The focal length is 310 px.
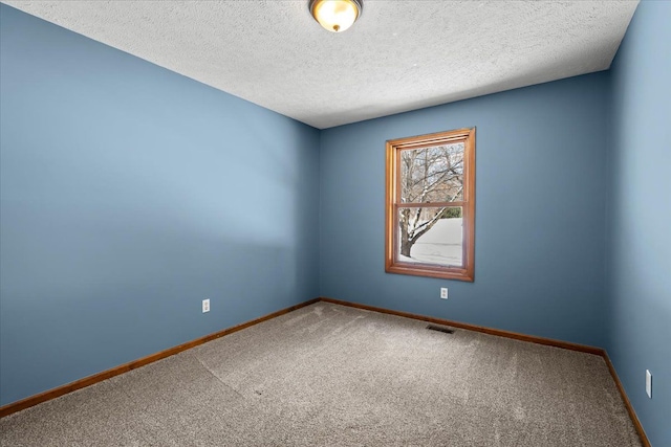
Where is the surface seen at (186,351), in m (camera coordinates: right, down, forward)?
(-1.32, 1.13, 2.76)

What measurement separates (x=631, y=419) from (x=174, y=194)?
351 centimetres

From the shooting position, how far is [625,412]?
1841mm

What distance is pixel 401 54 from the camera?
2.40 m

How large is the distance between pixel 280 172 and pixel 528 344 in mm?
3134

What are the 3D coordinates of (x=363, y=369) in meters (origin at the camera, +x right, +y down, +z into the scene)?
(0.22, 1.13, 2.42)

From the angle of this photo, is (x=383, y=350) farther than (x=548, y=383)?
Yes

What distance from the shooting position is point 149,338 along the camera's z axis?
2.54m

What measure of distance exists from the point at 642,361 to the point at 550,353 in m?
1.08

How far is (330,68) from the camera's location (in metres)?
2.63

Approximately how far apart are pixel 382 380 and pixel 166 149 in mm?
2536

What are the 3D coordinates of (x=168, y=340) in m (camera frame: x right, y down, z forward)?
(-1.43, 1.01, 2.67)

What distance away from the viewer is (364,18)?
1.96 metres

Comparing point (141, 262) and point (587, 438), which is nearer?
point (587, 438)

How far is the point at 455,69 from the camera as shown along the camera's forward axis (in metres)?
2.64

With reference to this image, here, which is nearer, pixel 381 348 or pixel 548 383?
pixel 548 383

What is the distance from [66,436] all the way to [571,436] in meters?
2.69

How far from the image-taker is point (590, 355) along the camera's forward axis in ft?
8.63

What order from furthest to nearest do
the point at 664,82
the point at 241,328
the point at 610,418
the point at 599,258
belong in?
1. the point at 241,328
2. the point at 599,258
3. the point at 610,418
4. the point at 664,82

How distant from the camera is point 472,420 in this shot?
1.79 metres

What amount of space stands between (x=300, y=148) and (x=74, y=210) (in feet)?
8.27

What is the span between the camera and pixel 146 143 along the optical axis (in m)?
2.51

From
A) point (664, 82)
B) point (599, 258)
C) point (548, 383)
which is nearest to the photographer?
point (664, 82)
